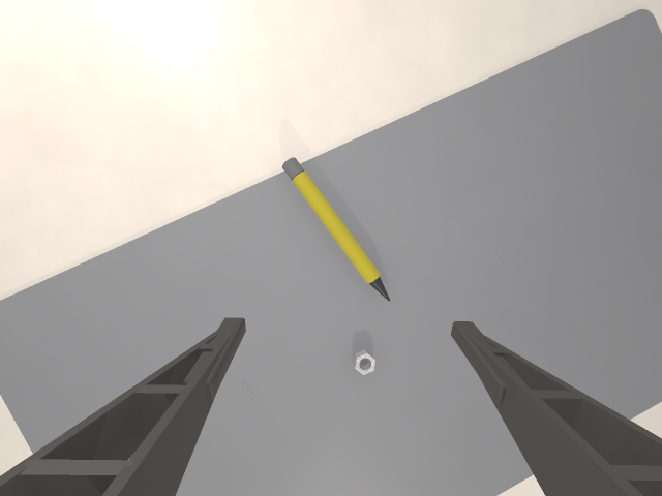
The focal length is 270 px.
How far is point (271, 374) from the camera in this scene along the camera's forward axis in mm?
223

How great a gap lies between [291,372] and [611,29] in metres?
0.42

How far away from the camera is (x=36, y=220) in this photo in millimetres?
210

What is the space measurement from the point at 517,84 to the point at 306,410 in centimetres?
34.1

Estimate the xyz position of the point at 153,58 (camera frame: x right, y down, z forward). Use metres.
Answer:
(-0.144, -0.154, 0.215)

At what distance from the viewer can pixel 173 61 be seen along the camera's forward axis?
0.710 ft

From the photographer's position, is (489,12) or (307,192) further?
(489,12)

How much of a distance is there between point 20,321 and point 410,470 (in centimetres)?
34.3

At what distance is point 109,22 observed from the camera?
0.696 feet

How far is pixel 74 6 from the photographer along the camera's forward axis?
21.0cm

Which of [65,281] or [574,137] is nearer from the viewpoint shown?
[65,281]

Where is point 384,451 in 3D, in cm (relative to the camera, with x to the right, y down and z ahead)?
(4.6, 17.7, 23.1)

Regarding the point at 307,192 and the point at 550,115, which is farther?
the point at 550,115

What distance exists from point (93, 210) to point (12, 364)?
0.443 ft

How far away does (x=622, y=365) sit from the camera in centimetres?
24.7

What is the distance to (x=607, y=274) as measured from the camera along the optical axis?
0.805 feet

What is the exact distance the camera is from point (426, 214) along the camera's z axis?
23.2 centimetres
